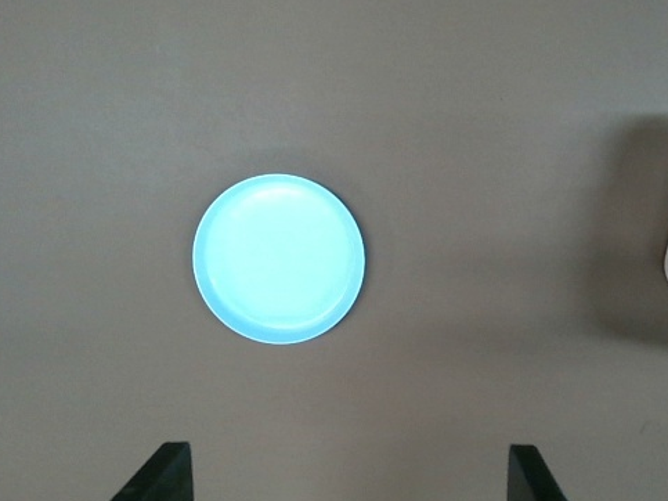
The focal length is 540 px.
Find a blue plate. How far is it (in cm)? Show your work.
Position in the image: (278, 259)
Opposite edges: (192, 259), (364, 259)
Size in the image = 364 − 192 = 172 px
Physical size ≈ 18.7 cm
Depth = focal length × physical size ÷ size in the image = 540 × 18.7 ÷ 172 = 58.7 cm
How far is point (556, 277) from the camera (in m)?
0.61
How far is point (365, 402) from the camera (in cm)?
62.5
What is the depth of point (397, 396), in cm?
62.5
